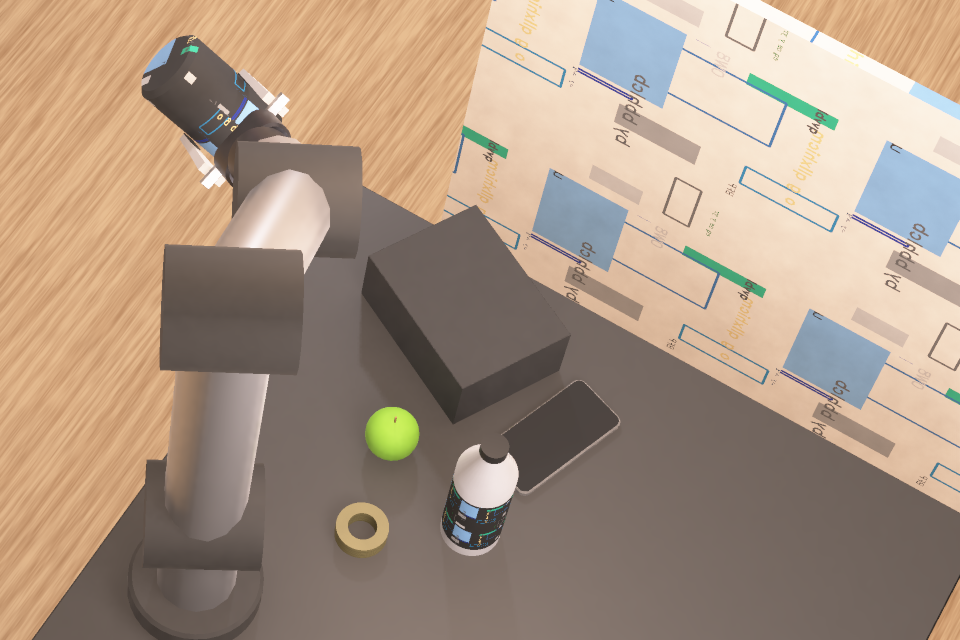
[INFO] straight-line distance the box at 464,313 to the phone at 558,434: 0.6 feet
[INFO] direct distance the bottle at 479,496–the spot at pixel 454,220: 1.3 feet
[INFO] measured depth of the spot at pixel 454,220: 10.5 feet
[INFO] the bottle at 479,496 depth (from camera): 9.7 feet
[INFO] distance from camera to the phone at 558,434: 10.4 feet
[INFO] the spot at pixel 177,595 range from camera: 9.6 feet
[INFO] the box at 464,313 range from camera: 10.3 feet
